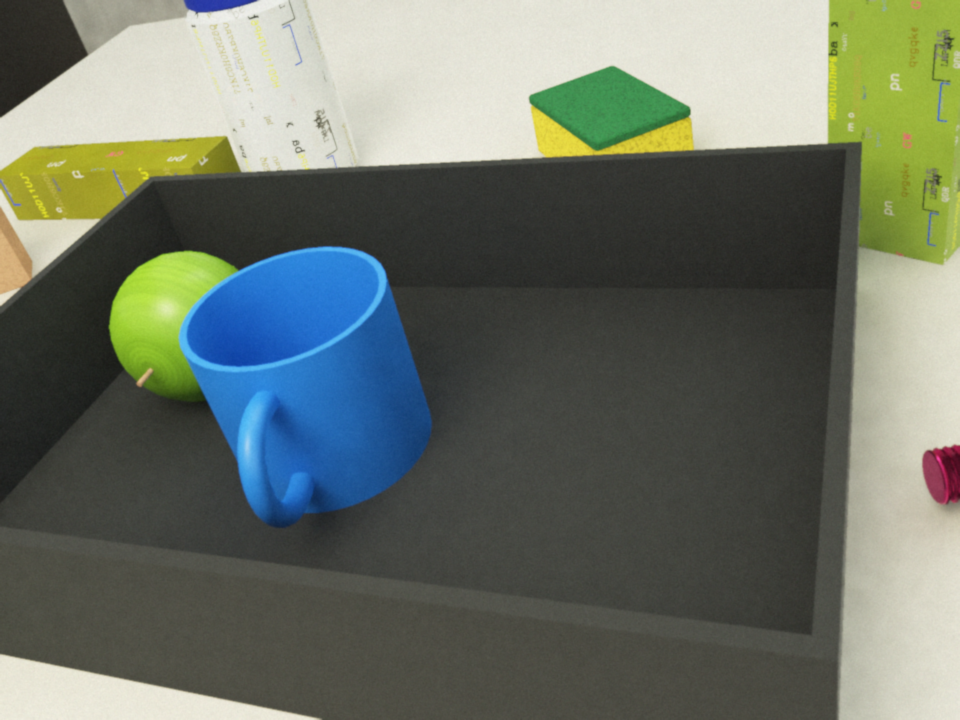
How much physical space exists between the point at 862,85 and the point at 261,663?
1.140 feet

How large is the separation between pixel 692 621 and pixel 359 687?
0.118 meters

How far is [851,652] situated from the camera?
29.9 cm

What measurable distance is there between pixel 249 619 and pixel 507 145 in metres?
0.439

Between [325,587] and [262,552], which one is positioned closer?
[325,587]

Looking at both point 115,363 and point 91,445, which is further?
point 115,363

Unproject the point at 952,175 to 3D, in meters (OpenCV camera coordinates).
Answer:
(0.209, -0.081, 0.418)

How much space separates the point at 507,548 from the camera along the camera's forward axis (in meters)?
0.360

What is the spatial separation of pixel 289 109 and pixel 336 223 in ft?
0.456

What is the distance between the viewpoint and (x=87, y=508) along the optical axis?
43.2cm

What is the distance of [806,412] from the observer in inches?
15.11

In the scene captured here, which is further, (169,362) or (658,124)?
(658,124)

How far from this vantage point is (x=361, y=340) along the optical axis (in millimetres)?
365

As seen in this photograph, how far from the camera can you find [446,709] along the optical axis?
0.289 m

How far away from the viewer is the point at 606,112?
56.5cm

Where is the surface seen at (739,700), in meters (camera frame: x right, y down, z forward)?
(0.065, 0.086, 0.238)

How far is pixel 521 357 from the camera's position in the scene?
0.454 metres
